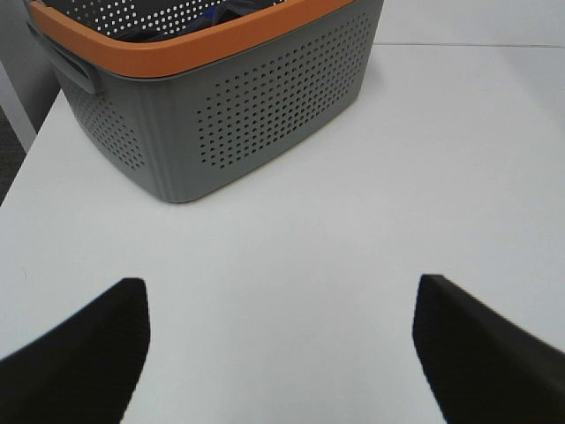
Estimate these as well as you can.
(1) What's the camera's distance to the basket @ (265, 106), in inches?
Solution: 17.3 in
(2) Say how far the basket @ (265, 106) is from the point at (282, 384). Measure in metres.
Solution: 0.257 m
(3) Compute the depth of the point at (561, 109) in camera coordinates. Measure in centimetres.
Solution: 61.5 cm
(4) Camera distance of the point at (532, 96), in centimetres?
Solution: 63.2 cm
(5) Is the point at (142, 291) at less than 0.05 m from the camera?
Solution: Nope
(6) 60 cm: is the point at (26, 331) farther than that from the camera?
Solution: Nope
